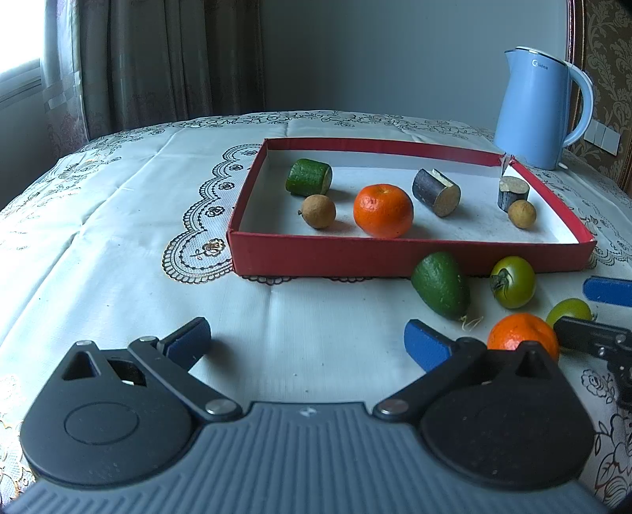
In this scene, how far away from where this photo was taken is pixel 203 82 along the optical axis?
2.677 ft

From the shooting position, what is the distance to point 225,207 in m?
0.258

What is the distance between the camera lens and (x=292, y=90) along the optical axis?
1.139m

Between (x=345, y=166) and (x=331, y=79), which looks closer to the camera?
(x=345, y=166)

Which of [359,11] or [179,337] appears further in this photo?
[359,11]

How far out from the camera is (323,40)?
970 millimetres

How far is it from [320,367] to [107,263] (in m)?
0.180

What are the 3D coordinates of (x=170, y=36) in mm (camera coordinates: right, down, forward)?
(-408, -631, 625)

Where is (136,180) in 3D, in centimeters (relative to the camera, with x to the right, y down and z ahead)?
(-21.2, -8.7, 31.1)

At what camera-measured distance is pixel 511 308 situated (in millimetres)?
161

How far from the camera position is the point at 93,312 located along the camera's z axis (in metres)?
0.154

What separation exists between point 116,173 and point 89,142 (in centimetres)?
35.8

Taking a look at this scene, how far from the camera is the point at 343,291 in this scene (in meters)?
0.177

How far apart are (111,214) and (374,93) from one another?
1.100 m

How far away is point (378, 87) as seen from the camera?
102.8 cm

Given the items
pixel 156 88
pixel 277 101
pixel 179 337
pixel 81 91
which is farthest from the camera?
pixel 277 101

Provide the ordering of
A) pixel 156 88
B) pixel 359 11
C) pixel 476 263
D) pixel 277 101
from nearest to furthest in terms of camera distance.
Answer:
pixel 476 263 < pixel 156 88 < pixel 359 11 < pixel 277 101

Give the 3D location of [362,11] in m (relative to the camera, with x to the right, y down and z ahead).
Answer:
(0.207, -0.936, 0.854)

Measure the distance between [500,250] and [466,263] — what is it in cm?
2.6

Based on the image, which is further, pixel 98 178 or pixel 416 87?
pixel 416 87

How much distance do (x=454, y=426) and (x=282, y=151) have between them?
30.8 centimetres

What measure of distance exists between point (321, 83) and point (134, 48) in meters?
0.769

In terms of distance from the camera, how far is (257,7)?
926mm
